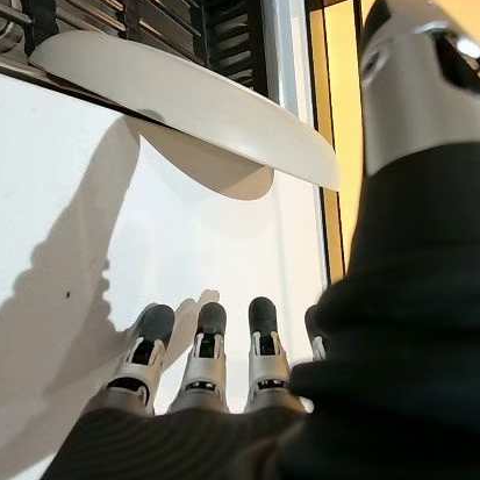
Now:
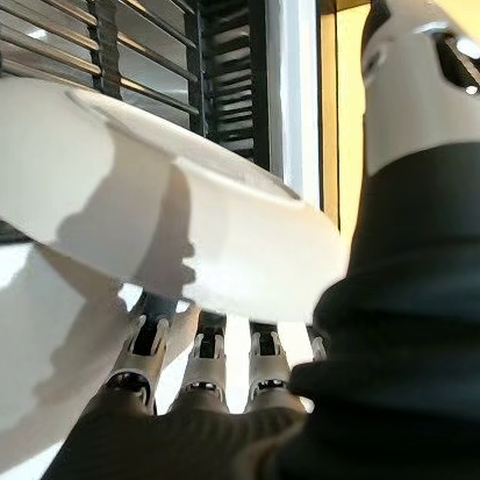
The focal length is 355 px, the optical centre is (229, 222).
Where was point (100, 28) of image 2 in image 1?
[126, 14]
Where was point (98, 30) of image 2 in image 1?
[125, 15]
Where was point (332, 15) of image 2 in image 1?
[320, 10]
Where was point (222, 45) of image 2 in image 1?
[224, 33]
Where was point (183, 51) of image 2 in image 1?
[190, 39]
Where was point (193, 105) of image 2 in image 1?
hidden
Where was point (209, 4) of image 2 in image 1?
out of view
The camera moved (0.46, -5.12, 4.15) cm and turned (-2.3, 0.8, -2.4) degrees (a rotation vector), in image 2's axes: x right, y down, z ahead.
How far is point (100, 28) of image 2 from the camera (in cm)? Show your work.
Same point in image 1: (126, 14)
Lens distortion: small
Corrected for the turn = (126, 14) rotated by (2.3, -0.8, 2.4) degrees = (127, -11)
Disparity in y = -11 - 28 = -39 px
Pixels from centre = -11 - 222 = -233 px
Depth = (focal length * move down - pixels from centre * move ahead) / disparity = (355 * (-5.12) - (-233) * 4.15) / (-39) = (-1817.6 - (-966.95)) / (-39) = -850.65 / (-39) = 21.8 cm
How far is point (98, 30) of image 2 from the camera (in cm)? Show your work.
Same point in image 1: (125, 15)
Lens distortion: small
Corrected for the turn = (125, 15) rotated by (2.3, -0.8, 2.4) degrees = (126, -10)
Disparity in y = -10 - 30 = -40 px
Pixels from centre = -10 - 222 = -232 px
Depth = (focal length * move down - pixels from centre * move ahead) / disparity = (355 * (-5.12) - (-232) * 4.15) / (-40) = (-1817.6 - (-962.8)) / (-40) = -854.8 / (-40) = 21.4 cm
